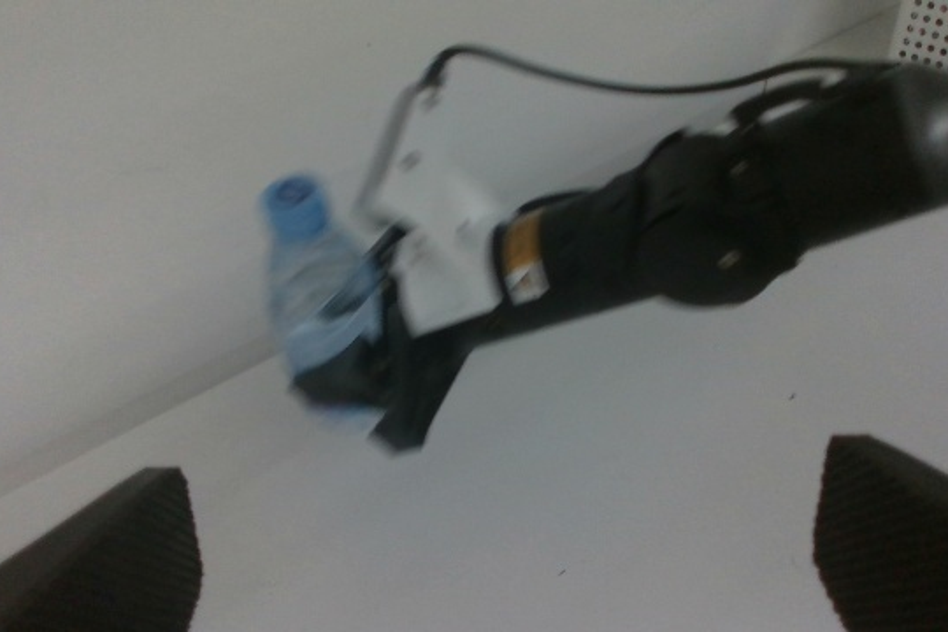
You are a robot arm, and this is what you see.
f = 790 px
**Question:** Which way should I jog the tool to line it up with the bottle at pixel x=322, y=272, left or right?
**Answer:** left

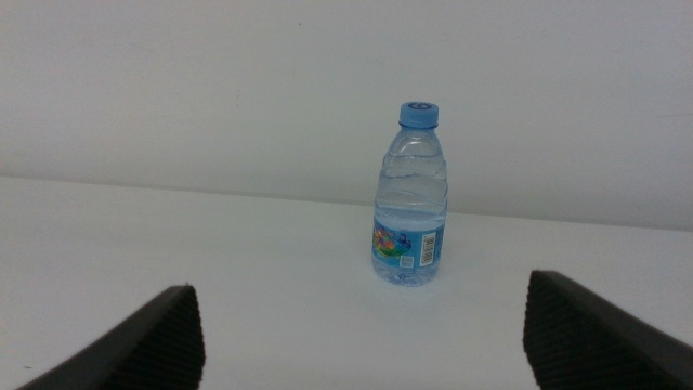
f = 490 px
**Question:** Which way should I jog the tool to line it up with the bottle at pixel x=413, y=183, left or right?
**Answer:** right

